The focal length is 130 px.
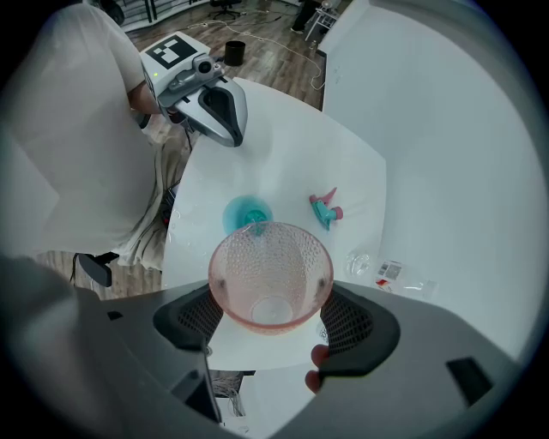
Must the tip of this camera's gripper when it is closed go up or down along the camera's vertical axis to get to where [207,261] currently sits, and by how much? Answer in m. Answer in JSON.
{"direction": "down", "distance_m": 0.034}

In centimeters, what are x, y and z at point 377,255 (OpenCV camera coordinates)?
(36.7, 13.2, 37.3)

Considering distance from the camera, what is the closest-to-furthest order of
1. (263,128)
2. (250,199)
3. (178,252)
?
(250,199) → (178,252) → (263,128)

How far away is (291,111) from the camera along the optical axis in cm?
27.9

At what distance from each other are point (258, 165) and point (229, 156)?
6.2cm

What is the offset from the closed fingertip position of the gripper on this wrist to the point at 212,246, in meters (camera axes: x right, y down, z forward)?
(-0.111, 0.003, 0.126)

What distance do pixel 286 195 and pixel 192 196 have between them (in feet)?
0.628

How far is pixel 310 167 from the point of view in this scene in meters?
0.293

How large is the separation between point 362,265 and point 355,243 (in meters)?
0.078

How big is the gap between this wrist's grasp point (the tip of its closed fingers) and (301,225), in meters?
0.196

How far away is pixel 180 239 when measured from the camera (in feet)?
0.706

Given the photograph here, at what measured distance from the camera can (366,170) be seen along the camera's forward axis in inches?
13.96

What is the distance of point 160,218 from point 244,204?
18.12 inches

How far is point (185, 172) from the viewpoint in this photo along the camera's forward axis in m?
0.217

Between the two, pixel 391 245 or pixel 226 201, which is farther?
pixel 391 245

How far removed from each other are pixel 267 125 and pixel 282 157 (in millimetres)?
86

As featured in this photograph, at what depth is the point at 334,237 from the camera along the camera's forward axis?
313 millimetres

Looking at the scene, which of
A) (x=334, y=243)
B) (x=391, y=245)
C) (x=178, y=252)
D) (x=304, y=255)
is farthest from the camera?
(x=391, y=245)

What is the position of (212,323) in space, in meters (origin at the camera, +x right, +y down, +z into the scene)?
(-0.042, 0.074, 0.070)

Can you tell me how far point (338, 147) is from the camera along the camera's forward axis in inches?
12.60

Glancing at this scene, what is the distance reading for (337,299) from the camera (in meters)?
0.062

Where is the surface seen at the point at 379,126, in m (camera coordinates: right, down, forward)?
(0.556, -0.479, 0.478)

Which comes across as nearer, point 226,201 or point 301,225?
point 226,201

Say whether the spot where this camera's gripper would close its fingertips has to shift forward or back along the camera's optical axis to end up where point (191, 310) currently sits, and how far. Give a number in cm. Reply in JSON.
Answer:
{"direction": "back", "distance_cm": 5.4}

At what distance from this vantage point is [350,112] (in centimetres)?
71.2

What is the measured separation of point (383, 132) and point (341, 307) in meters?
0.807

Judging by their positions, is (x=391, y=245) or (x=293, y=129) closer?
(x=293, y=129)
